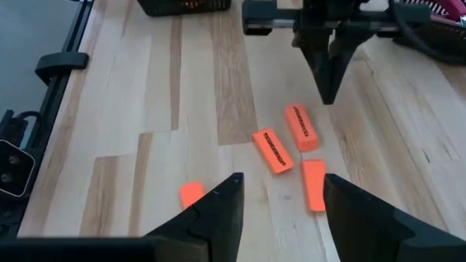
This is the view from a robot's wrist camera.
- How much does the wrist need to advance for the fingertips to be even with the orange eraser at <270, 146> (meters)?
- 0.167 m.
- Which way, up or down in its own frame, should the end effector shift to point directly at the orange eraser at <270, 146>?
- Down.
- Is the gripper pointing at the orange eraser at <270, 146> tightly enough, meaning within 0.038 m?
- No.
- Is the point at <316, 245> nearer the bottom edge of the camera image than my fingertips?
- Yes.
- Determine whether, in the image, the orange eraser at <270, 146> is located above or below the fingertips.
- Above.
